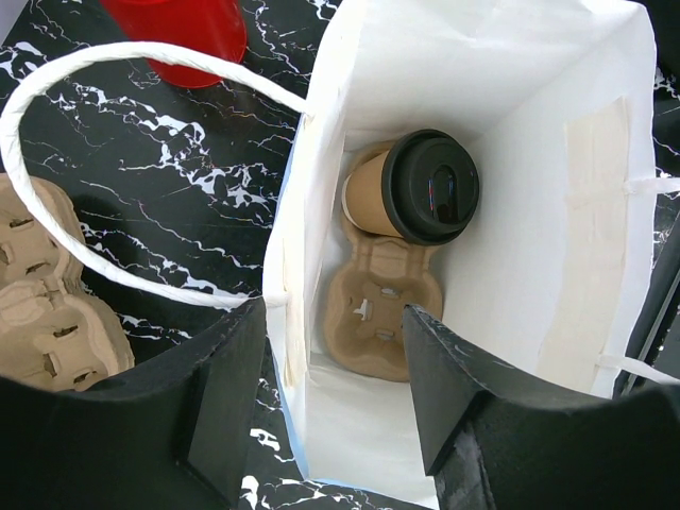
Query: The red cup within 70 centimeters of the fingers' ends?
a) No b) Yes
Result: b
Query: How deep is the takeout coffee relative to the fingertips, in the gripper's pointing direction?
a) 8 centimeters b) 15 centimeters
Result: b
Query: how far do I still have to push forward to be even with the bag seen at (539, 84)
a) 22 centimeters b) 14 centimeters
Result: b
Query: In this picture, the takeout coffee is left of the gripper or right?
a) right b) left
Result: a
